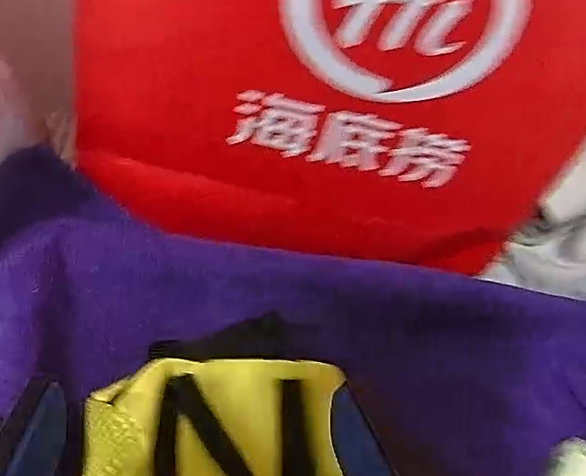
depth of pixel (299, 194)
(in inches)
9.5

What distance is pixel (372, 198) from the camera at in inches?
9.5

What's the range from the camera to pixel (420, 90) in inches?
7.8

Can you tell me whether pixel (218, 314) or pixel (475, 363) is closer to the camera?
pixel (218, 314)

